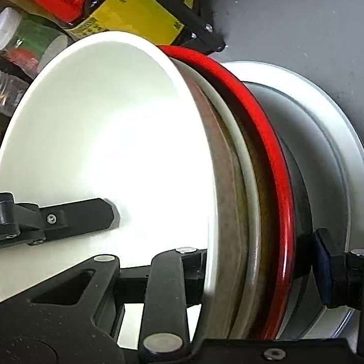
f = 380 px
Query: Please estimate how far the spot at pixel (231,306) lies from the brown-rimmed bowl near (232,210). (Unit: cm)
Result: about 2.7 cm
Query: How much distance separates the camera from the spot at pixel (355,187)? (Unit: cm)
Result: about 16.2 cm
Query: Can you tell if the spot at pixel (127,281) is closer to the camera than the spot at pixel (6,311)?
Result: no
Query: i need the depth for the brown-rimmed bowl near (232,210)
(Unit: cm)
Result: about 10.3 cm
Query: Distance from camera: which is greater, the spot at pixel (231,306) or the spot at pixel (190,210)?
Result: the spot at pixel (190,210)
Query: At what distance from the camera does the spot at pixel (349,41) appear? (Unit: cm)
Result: about 21.3 cm
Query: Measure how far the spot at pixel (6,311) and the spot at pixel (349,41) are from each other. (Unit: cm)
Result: about 23.6 cm
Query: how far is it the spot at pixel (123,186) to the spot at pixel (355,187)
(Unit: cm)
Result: about 11.8 cm
